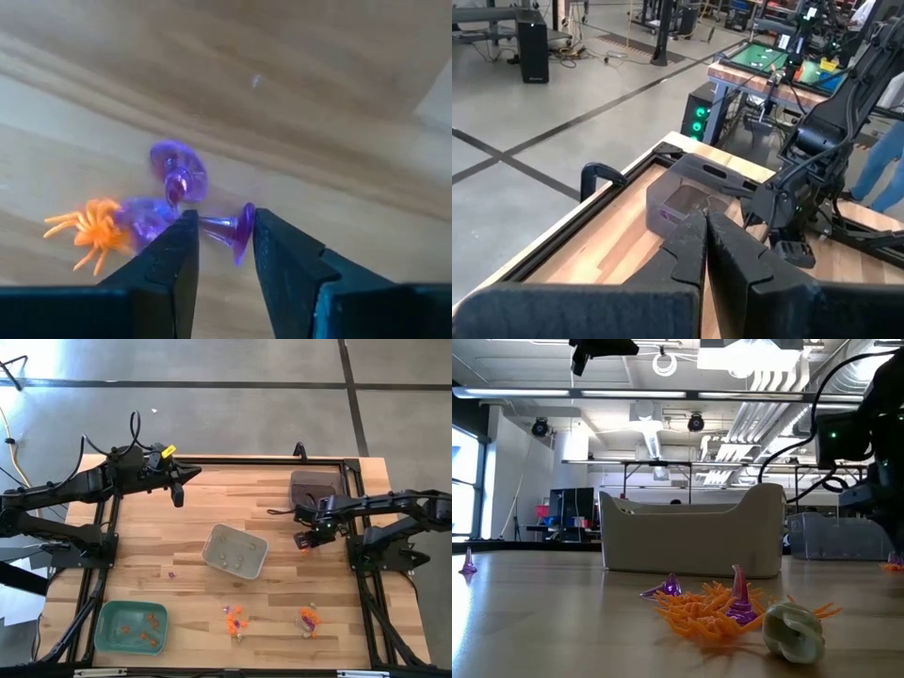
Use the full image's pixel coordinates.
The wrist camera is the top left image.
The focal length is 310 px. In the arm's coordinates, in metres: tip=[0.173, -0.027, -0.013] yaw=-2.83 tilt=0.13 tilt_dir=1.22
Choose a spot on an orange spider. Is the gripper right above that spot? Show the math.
Orange spider: pixel (94, 230)
Going straight down, the gripper lands at: (230, 220)
Offset right in the image ≈ -0.048 m
Offset up in the image ≈ -0.003 m
Image right, in the arm's axes = (cos(yaw), sin(yaw)) = (cos(-2.83), sin(-2.83)) = (-0.952, -0.307)
Image up, in the arm's axes = (-sin(yaw), cos(yaw)) = (0.307, -0.952)
Move = offset right * image right + offset up * image up = -0.048 * (-0.952, -0.307) + (-0.003) * (0.307, -0.952) = (0.045, 0.018) m
New position = tip + move = (0.173, -0.027) + (0.045, 0.018) = (0.218, -0.009) m
Distance to move = sqrt(0.045^2 + 0.018^2) = 0.048 m
Lined up (within 0.02 m)? 0.048 >= 0.02, so no
